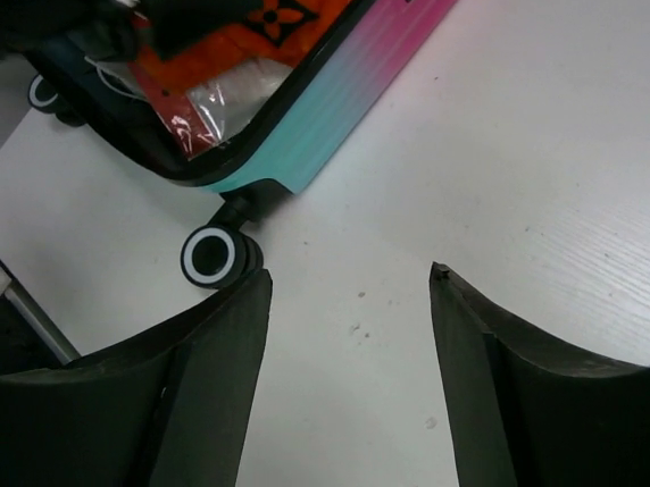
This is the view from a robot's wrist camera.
For alignment with the luggage at [376, 44], the direction of travel is right.
